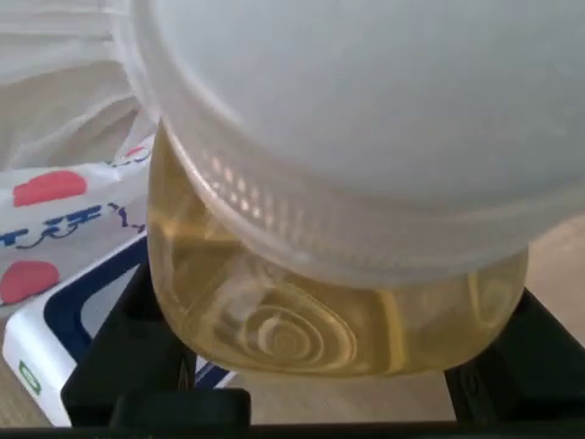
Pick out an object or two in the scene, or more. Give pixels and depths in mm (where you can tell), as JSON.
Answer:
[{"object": "bottle", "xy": [346, 305]}, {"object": "blue-topped white box", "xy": [78, 327], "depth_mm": 172}]

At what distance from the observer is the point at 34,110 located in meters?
0.26

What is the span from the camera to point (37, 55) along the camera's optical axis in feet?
0.83

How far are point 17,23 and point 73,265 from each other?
157 millimetres

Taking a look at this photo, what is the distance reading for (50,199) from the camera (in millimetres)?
151

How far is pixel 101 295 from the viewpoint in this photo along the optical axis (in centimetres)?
18.4

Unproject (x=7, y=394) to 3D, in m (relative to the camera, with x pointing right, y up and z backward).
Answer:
(-0.143, -0.088, -0.191)

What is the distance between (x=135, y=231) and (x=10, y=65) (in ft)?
0.48

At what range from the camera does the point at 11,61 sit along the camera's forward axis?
0.24 meters

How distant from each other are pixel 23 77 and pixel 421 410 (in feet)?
1.22

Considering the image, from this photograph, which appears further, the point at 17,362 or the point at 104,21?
the point at 104,21

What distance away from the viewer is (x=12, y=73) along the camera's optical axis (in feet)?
0.81

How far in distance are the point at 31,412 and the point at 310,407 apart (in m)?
0.17

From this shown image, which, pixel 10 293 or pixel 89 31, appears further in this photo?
pixel 89 31

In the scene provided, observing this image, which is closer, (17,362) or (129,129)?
(17,362)

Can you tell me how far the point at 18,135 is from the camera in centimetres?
25.2

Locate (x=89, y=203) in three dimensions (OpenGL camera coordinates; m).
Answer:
(-0.088, 0.007, -0.168)

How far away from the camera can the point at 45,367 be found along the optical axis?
0.17 meters
